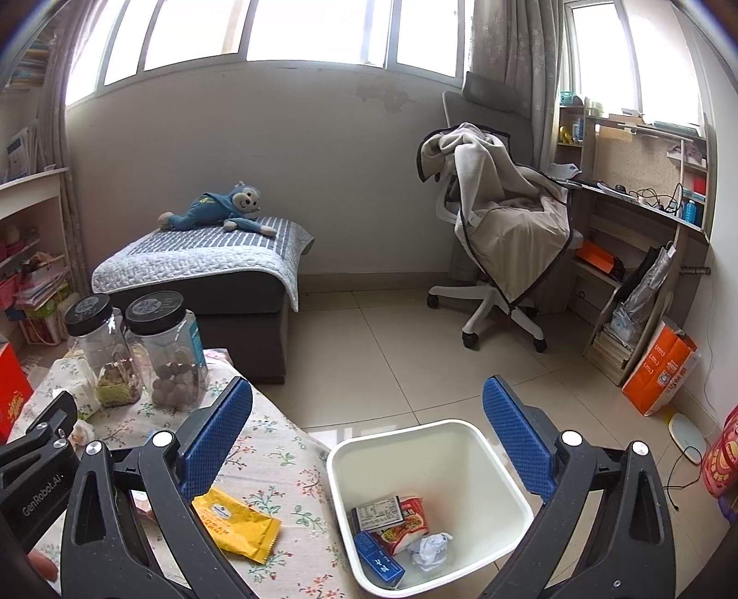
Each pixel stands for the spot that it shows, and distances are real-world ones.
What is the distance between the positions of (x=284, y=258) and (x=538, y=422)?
2.255ft

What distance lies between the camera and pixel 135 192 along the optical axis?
2.822 ft

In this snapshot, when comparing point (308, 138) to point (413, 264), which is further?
point (413, 264)

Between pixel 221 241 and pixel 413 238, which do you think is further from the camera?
pixel 413 238

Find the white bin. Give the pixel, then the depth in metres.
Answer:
(507, 479), 0.287 metres

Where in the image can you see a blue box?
(380, 559)

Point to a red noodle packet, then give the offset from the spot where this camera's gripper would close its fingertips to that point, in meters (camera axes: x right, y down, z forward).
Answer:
[406,520], offset (0.066, 0.358, 0.268)

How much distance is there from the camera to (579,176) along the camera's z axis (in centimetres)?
110.8

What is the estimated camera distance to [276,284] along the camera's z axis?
607 millimetres

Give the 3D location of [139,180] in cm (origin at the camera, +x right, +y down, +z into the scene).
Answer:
(-99.2, -52.5, 84.6)

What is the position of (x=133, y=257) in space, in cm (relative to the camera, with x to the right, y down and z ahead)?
(-61.3, -11.4, 54.7)

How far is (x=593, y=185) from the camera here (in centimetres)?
84.1

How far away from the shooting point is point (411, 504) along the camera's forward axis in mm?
443

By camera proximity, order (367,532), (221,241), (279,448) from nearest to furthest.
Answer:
(279,448) < (367,532) < (221,241)

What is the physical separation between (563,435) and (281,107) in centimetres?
125.7

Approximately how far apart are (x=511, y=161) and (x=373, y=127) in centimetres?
59.3

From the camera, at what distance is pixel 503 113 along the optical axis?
1.036m

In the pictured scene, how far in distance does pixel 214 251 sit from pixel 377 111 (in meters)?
0.914

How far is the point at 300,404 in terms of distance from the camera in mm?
723

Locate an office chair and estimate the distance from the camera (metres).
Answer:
(500, 115), 1.034 metres

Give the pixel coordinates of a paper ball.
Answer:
(431,550)

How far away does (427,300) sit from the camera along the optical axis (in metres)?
1.304

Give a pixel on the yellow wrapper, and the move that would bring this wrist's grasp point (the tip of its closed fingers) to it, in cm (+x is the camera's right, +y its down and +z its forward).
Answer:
(240,520), offset (-14.0, 20.0, 8.6)
